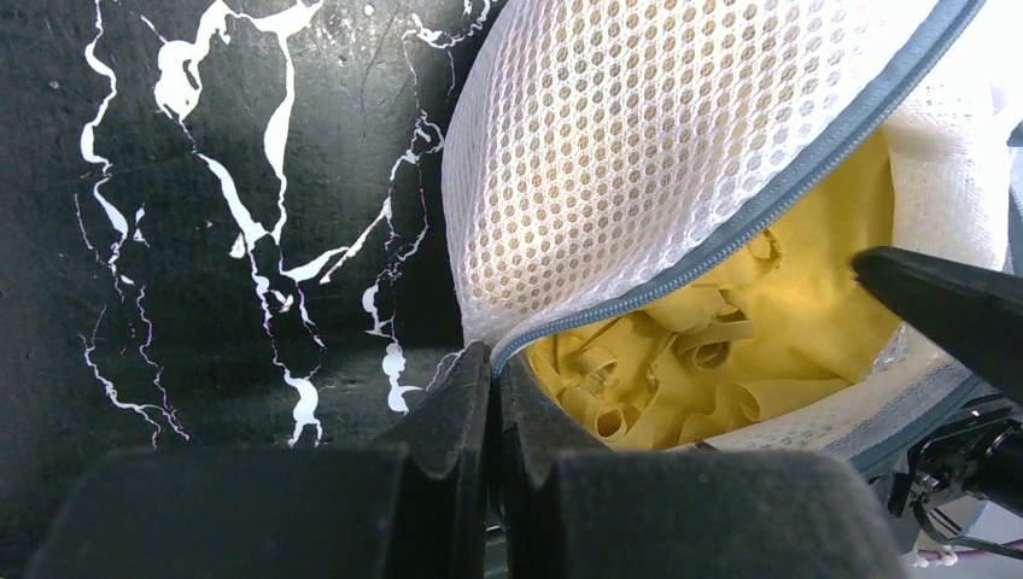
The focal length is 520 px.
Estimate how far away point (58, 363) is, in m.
0.153
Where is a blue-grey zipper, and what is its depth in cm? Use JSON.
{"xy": [858, 121], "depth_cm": 9.6}
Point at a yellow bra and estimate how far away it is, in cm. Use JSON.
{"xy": [769, 334], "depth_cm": 17.0}
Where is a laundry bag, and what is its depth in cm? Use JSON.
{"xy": [701, 144], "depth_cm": 10.7}
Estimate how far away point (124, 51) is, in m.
0.138
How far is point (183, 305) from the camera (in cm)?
16.1
